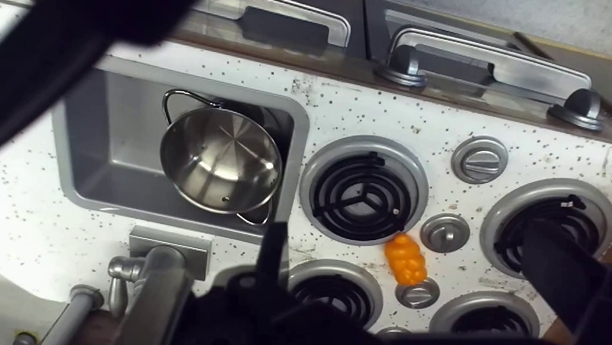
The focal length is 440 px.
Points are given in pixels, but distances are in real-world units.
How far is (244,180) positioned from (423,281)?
0.774 ft

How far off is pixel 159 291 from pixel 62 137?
0.423 meters

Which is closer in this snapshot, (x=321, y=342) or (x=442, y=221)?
(x=321, y=342)

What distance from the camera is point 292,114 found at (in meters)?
0.420

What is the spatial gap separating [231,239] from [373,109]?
0.747ft

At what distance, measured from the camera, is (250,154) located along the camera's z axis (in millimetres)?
469

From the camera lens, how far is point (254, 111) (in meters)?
0.442

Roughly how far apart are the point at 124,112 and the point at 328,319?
476mm

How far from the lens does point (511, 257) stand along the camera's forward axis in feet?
1.522

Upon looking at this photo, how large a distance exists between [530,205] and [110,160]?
47.2cm

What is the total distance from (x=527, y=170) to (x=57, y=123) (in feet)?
1.561

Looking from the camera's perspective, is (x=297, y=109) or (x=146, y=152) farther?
(x=146, y=152)

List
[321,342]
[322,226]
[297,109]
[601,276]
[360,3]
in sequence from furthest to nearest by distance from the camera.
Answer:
[360,3]
[322,226]
[297,109]
[601,276]
[321,342]

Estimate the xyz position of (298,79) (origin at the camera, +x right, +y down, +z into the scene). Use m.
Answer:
(-0.006, -0.085, 0.404)

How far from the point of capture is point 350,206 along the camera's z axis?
467 millimetres

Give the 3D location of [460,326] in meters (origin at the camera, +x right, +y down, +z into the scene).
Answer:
(0.194, 0.193, 0.532)

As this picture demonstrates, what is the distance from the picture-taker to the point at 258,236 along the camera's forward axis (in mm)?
506

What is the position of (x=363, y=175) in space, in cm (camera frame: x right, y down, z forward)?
(5.9, 0.3, 44.1)

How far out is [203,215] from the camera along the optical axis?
508 mm

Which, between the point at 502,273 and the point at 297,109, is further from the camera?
the point at 502,273

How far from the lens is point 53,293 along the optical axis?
59.4 cm

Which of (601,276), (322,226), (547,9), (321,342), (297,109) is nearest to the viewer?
(321,342)

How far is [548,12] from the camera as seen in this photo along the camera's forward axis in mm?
858
